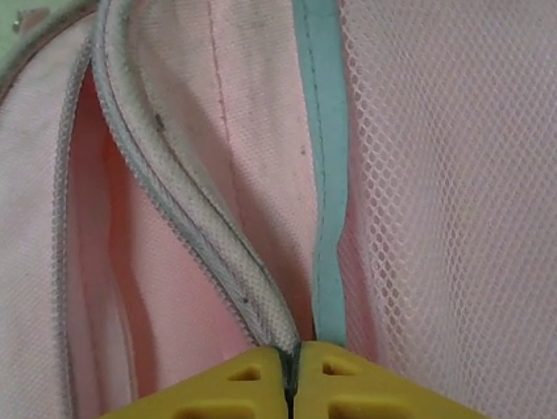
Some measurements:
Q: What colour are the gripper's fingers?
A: The gripper's fingers are yellow.
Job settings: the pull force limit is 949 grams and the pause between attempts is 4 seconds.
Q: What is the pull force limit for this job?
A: The pull force limit is 949 grams.
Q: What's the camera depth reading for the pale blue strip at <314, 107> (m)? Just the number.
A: 0.118
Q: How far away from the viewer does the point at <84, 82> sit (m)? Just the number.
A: 0.127
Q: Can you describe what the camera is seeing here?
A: This is a close-up of a fabric item that looks like a bag, with an open zip, piped edging and a panel of mesh on the right. The tips of a gripper are at the bottom of the view, closed at the lower end of the piped edge.
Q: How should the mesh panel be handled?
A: Handle the mesh gently and avoid hooking it with the fingertips, since its open weave could snag or tear.
